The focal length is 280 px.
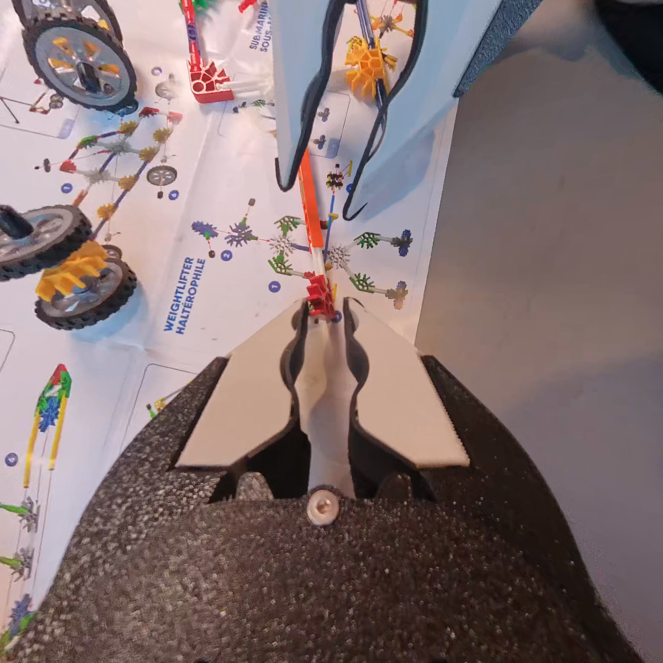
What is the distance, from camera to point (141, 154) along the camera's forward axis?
0.168m

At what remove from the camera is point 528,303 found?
0.155 metres

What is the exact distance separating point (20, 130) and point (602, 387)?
367 millimetres

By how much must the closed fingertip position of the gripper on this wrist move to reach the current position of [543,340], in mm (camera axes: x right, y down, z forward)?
(116, 19, -1)

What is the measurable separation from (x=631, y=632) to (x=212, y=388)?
22.2 cm

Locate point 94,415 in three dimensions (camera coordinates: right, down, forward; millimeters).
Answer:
(-125, 44, 147)

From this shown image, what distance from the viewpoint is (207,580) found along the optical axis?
43mm

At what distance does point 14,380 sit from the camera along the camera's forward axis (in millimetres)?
149

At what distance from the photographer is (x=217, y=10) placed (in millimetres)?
180

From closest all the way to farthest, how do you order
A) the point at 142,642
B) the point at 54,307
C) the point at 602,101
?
the point at 142,642 < the point at 54,307 < the point at 602,101

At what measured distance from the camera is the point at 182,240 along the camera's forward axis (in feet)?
0.527

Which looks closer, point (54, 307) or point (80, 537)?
point (80, 537)

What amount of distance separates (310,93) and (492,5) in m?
0.066

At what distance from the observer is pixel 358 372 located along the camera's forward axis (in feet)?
0.351

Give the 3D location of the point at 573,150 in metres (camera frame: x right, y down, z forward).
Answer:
(0.145, -0.109, 0.167)

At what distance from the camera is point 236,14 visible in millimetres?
180

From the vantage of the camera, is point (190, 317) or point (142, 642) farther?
point (190, 317)

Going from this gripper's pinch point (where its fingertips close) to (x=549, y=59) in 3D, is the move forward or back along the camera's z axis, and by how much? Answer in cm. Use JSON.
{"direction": "forward", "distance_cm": 2.3}

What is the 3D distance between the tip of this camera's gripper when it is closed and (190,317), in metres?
0.079

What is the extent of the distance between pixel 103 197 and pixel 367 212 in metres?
0.156

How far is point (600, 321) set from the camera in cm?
15.3

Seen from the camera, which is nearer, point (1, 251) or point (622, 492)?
point (1, 251)

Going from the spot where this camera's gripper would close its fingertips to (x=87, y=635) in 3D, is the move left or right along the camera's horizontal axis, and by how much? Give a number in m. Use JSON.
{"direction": "left", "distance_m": 0.034}

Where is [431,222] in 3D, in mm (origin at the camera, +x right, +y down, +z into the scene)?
(58, -64, 162)

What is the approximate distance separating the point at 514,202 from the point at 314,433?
175mm

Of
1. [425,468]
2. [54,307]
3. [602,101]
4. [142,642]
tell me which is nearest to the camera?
[142,642]

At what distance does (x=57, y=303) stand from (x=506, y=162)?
10.17 inches
